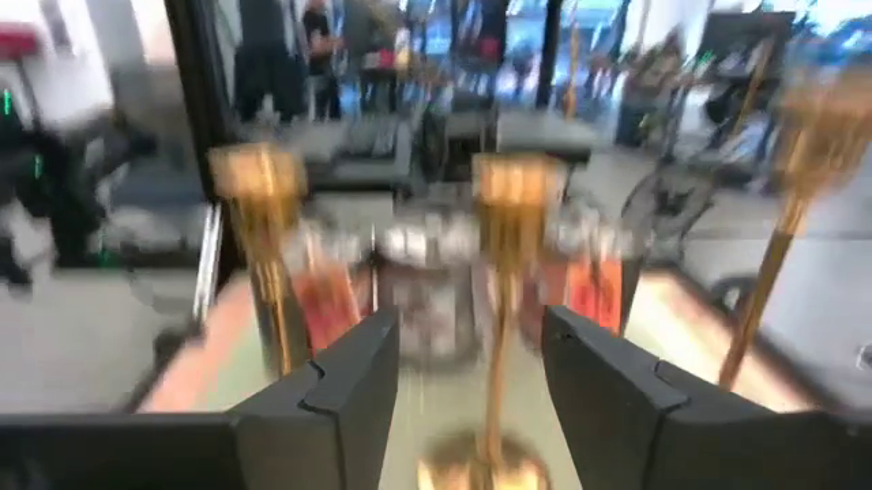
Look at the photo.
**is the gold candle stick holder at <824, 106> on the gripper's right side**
yes

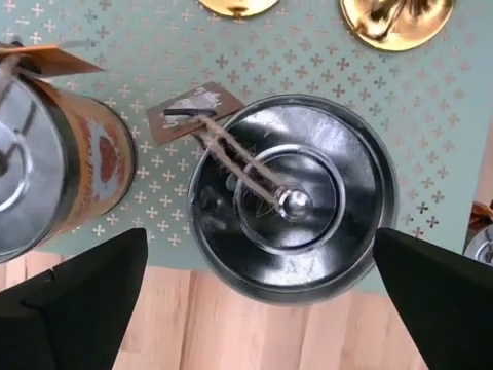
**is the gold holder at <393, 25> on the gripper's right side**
yes

